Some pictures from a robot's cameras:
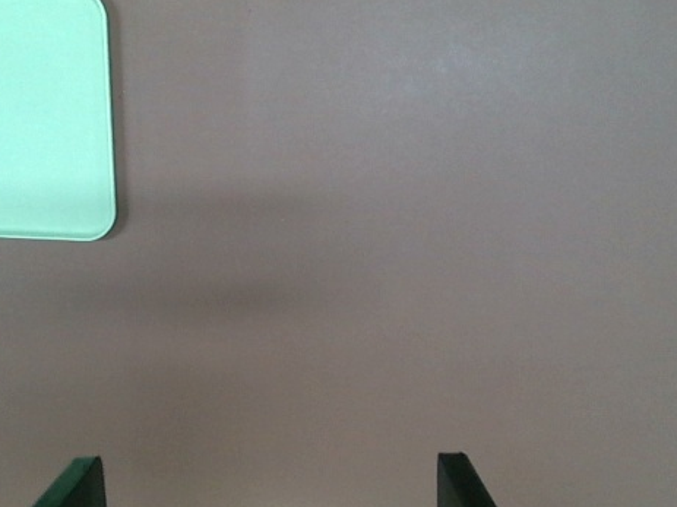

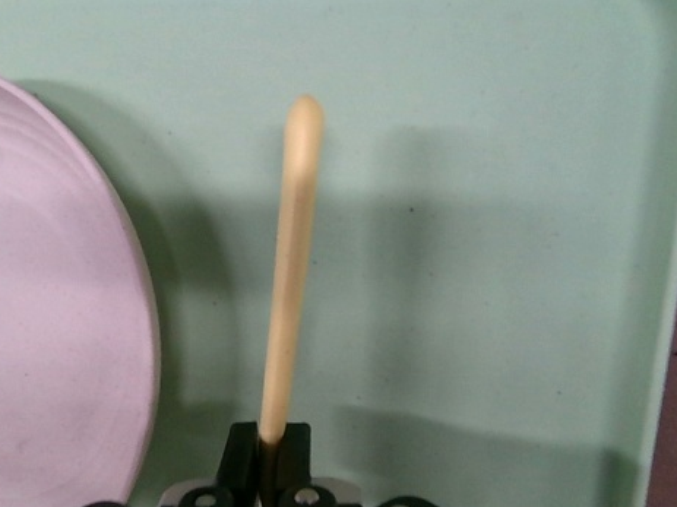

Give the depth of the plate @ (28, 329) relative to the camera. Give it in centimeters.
approx. 21.3 cm

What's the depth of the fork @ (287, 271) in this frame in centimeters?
approx. 14.1 cm

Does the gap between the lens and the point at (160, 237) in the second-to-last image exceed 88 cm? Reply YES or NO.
NO

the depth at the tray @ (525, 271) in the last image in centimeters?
approx. 16.6 cm

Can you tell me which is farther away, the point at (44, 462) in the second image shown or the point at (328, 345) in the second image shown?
the point at (44, 462) in the second image shown

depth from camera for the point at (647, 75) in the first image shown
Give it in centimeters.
approx. 58.1 cm

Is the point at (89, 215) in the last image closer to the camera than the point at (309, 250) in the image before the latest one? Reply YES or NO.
YES

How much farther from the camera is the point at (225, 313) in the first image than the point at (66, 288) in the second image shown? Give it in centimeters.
43.3 cm

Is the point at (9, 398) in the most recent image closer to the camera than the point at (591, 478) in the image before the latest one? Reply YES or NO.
YES

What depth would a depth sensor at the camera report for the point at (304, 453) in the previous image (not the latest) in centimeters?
approx. 67.9 cm

